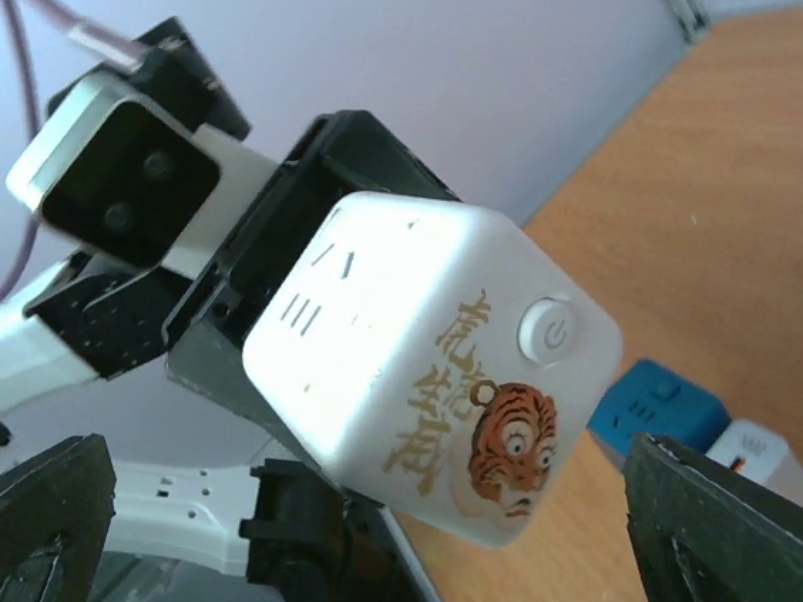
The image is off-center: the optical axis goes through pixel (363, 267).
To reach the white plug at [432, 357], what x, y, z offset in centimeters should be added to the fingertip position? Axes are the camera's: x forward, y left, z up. (0.2, -1.1, 1.8)
